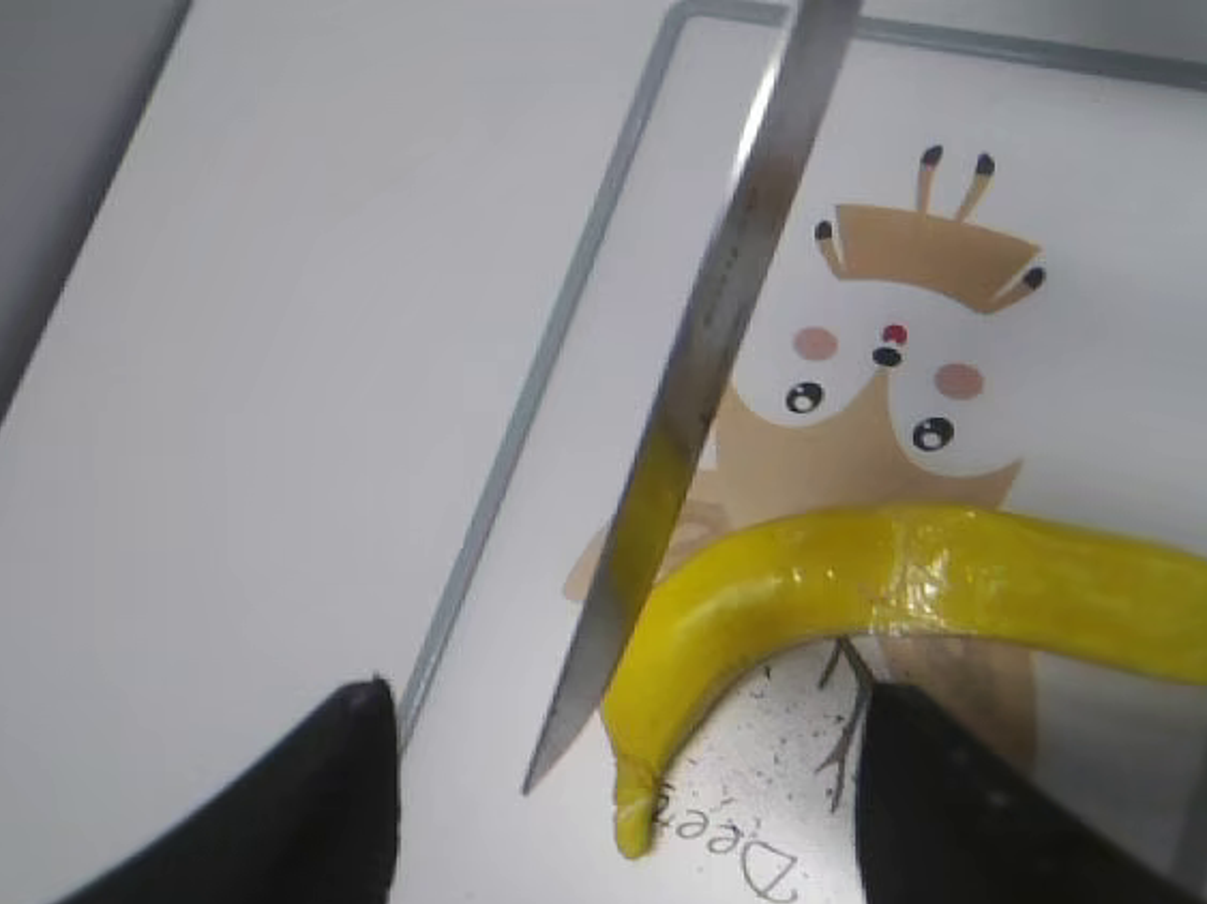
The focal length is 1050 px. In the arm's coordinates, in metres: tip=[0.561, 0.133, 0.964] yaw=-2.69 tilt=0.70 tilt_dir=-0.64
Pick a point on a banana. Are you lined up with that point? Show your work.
Banana: at (1145, 609)
Going straight down, the gripper lands at: (860, 760)
Error right in the image ≈ 0.071 m
Error up in the image ≈ 0.036 m
Image right, in the arm's axes = (cos(yaw), sin(yaw)) = (cos(-2.69), sin(-2.69)) = (-0.900, -0.436)
Image up, in the arm's axes = (-sin(yaw), cos(yaw)) = (0.436, -0.900)
Move = error right × image right + error up × image up = 0.071 × (-0.900, -0.436) + 0.036 × (0.436, -0.900) = (-0.048, -0.063) m
Goal = tip + move = (0.561, 0.133) + (-0.048, -0.063) = (0.513, 0.070) m
Distance to move = √((-0.048)² + (-0.063)²) = 0.079 m
Lined up (within 0.02 m)? 0.079 ≥ 0.02, so no
